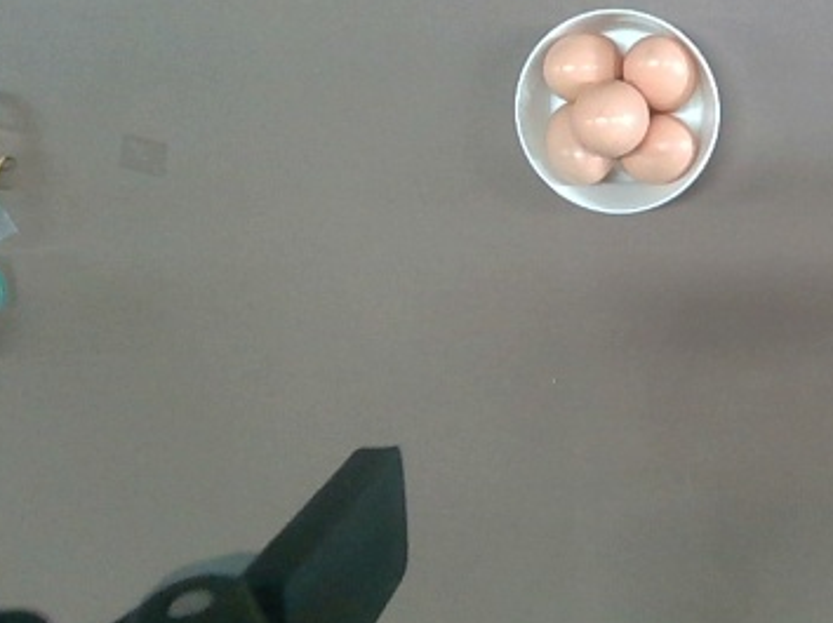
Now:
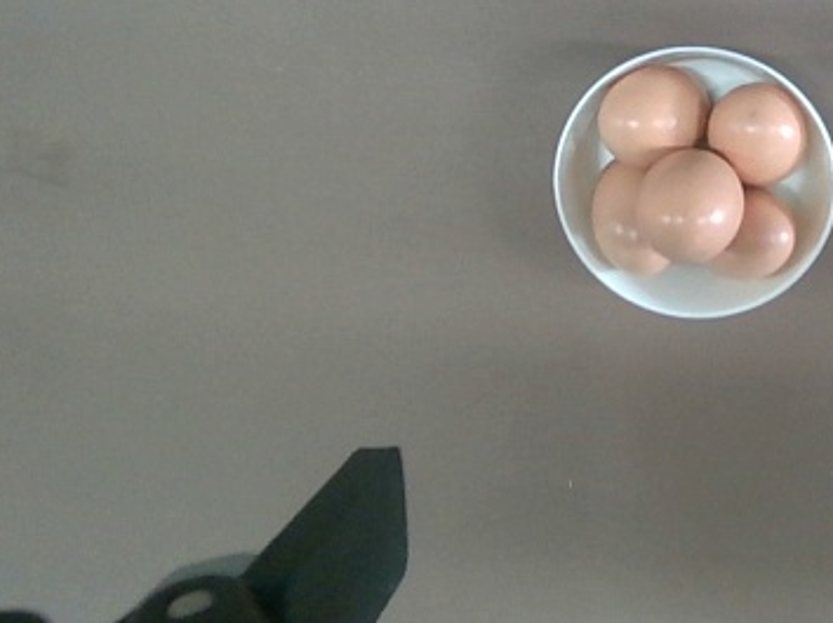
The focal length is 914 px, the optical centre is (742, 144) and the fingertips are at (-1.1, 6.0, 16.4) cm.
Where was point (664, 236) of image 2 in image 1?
[590, 138]
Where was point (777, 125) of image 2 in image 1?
[671, 62]
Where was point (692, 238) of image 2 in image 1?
[609, 134]
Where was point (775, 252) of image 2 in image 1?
[678, 157]
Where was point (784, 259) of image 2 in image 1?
[687, 163]
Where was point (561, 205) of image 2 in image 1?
[522, 137]
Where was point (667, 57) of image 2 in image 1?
[592, 21]
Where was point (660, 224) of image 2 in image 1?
[587, 130]
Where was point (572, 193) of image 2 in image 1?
[531, 129]
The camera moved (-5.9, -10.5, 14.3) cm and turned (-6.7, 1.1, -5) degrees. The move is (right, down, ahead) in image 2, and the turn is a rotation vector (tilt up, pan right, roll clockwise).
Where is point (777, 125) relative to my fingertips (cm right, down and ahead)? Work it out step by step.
Match in image 1: (671, 62)
Lens distortion: small
With the camera's turn undone = (671, 62) rotated by (6.7, -1.1, 5) degrees = (664, -54)
Shift in y = -54 - 125 = -179 px
Pixels from centre = -54 - 144 = -198 px
Depth = (focal length · move down - pixels from centre · move ahead) / shift = (914 · (-10.5) - (-198) · 14.3) / (-179) = (-9597 - (-2831.4)) / (-179) = -6765.6 / (-179) = 37.8 cm
Right of the camera = (x - centre x) · depth / focal length = (777 - 742) · 37.8 / 914 = 1.4 cm
Down from the camera = (y - centre y) · depth / focal length = (125 - 144) · 37.8 / 914 = -0.8 cm
From the fingertips = (right, down, depth) - fingertips = (1.4, -0.8, 37.8) - (-1.1, 6.0, 16.4) = (2.5, -6.8, 21.4) cm
Between the fingers? no
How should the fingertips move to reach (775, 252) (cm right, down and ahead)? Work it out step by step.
Match in image 1: (678, 157)
Lens distortion: small
With the camera's turn undone = (678, 157) rotated by (6.7, -1.1, 5) degrees = (664, 43)
Shift in y = 43 - 252 = -209 px
Pixels from centre = 43 - 144 = -101 px
Depth = (focal length · move down - pixels from centre · move ahead) / shift = (914 · (-10.5) - (-101) · 14.3) / (-209) = (-9597 - (-1444.3)) / (-209) = -8152.7 / (-209) = 39.0 cm
Right of the camera = (x - centre x) · depth / focal length = (775 - 742) · 39.0 / 914 = 1.4 cm
Down from the camera = (y - centre y) · depth / focal length = (252 - 144) · 39.0 / 914 = 4.6 cm
From the fingertips = (right, down, depth) - fingertips = (1.4, 4.6, 39.0) - (-1.1, 6.0, 16.4) = (2.5, -1.4, 22.6) cm
Between the fingers? no
